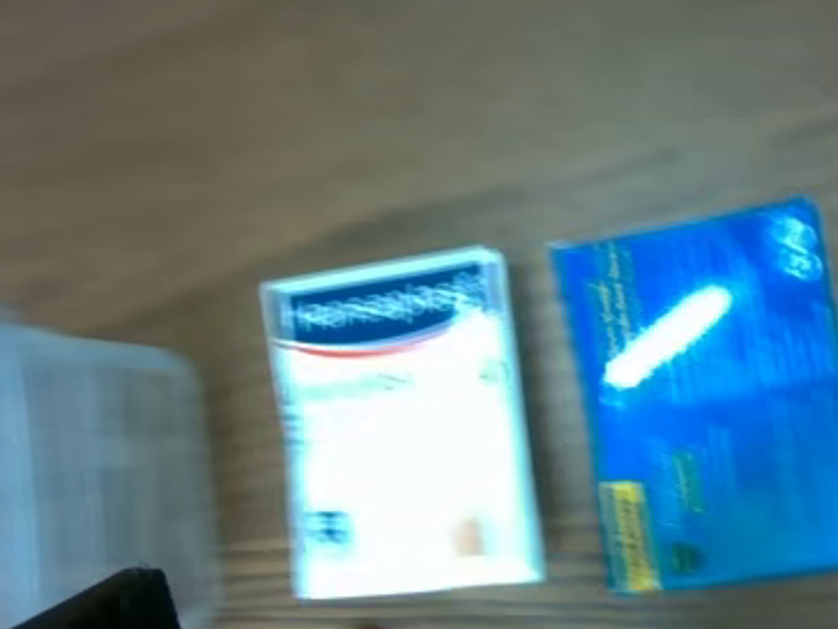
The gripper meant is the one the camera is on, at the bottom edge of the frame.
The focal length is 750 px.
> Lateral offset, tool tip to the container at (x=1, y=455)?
Left: 14.5 cm
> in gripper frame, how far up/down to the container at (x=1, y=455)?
Down: 4.4 cm
